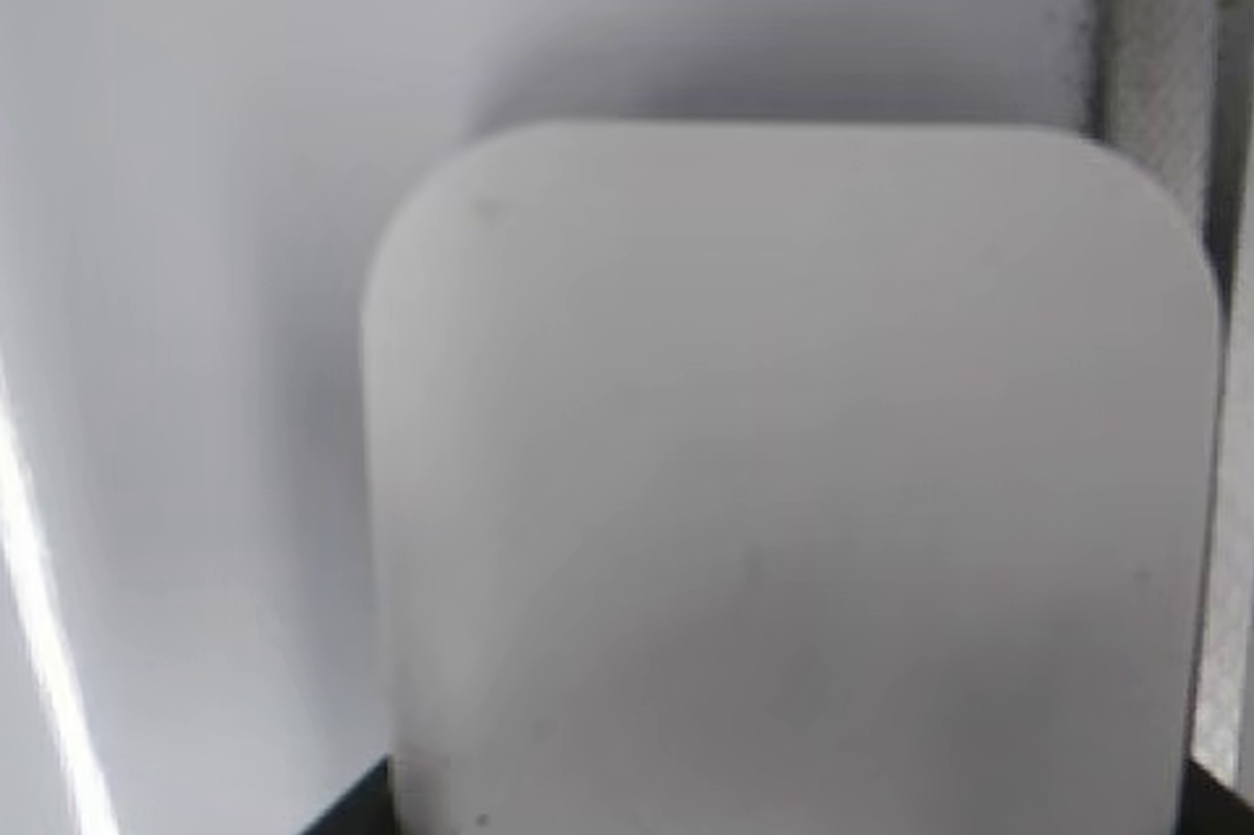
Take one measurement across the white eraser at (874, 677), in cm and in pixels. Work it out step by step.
Real size ≈ 6.1 cm
Edge pixels: (394, 677), (1187, 677)
Apparent size = 1187 - 394 = 793 px
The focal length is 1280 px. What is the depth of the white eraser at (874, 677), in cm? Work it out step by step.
Distance = focal length · real size / apparent size = 1280 · 6.1 / 793 = 9.8 cm
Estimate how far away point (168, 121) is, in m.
0.12
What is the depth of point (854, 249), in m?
0.09
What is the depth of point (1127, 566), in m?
0.10
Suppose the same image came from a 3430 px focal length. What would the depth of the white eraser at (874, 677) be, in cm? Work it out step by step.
Distance = focal length · real size / apparent size = 3430 · 6.1 / 793 = 26.4 cm
